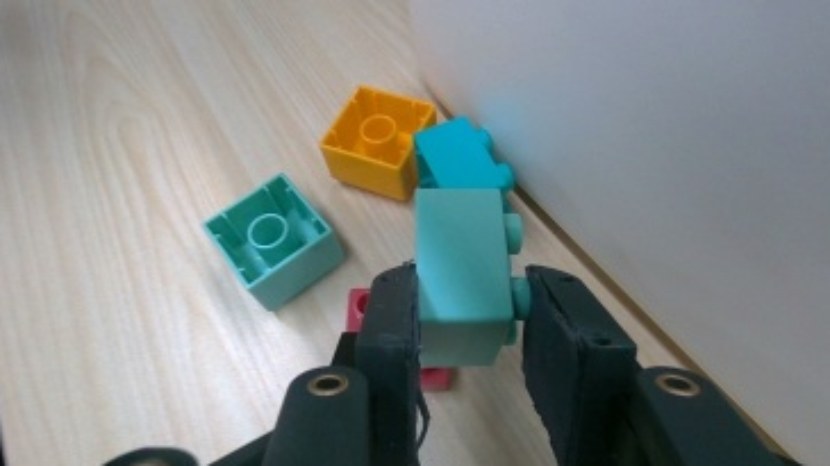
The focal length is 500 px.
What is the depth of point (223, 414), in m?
0.154
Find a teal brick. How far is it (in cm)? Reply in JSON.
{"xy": [274, 237], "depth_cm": 16.7}
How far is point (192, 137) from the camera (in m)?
0.210
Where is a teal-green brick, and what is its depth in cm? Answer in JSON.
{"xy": [467, 235], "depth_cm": 9.2}
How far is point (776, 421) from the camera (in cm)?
12.1
